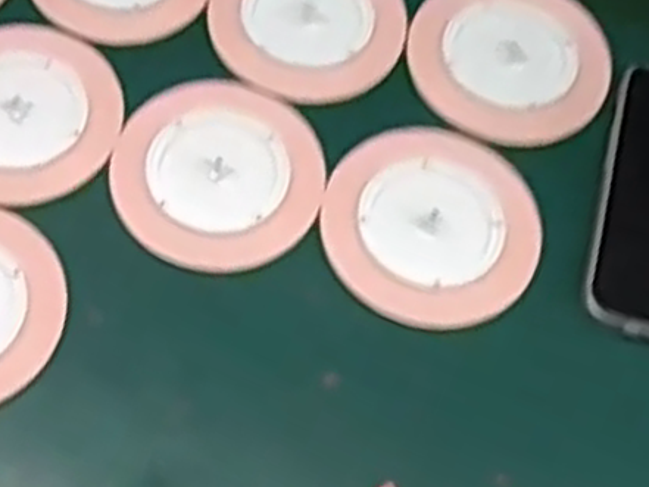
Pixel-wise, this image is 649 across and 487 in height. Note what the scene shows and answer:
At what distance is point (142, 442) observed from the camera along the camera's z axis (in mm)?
450

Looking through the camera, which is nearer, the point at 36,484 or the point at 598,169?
the point at 36,484

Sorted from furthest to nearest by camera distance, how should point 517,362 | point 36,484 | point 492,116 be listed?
point 492,116 → point 517,362 → point 36,484

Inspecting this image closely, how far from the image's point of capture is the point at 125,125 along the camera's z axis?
51.3 cm

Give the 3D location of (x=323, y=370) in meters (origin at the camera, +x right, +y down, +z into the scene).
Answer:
(-0.001, 0.057, 0.476)

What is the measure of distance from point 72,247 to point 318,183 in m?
0.12

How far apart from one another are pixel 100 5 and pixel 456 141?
197mm

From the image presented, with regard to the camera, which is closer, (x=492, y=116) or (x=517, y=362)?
(x=517, y=362)

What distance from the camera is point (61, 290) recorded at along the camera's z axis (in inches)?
18.60

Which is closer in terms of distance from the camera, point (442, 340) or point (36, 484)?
point (36, 484)

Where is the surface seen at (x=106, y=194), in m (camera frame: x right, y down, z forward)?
(-0.103, -0.023, 0.496)

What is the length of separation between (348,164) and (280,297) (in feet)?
0.25

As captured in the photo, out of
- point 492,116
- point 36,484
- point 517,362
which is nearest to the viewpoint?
point 36,484

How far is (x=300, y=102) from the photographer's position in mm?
533

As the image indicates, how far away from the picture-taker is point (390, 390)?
1.562 feet

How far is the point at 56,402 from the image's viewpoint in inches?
17.77

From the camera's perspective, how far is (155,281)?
481 millimetres

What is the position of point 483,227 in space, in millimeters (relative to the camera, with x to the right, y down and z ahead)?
(74, -8, 509)

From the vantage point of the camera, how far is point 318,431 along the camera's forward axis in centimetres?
46.4

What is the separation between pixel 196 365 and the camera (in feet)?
1.54

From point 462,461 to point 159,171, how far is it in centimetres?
19.2

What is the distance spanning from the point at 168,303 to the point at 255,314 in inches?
1.57

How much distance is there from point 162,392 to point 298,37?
202mm
